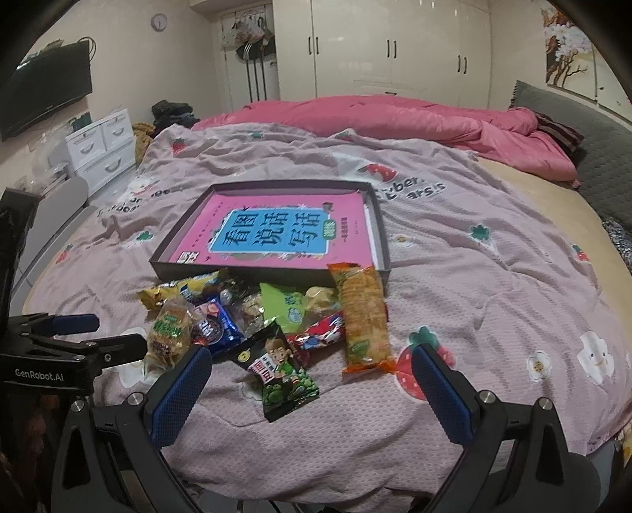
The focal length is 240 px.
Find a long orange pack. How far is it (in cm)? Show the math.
Location: (363, 320)
Edge pixels: (354, 263), (369, 369)
Size in pixels = √((369 − 354)² + (369 − 263)²) = 107 px
Actual size ≈ 9.3 cm
Depth = focal length × actual size / size in pixels = 240 × 9.3 / 107 = 20.9 cm
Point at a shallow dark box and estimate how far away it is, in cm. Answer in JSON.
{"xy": [174, 268], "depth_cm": 26.8}
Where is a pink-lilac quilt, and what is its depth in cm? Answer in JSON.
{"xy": [474, 276], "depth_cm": 25.6}
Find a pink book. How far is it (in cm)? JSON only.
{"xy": [277, 233], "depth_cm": 34.3}
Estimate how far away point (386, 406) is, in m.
0.168
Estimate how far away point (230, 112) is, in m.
2.748
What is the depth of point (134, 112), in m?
1.279
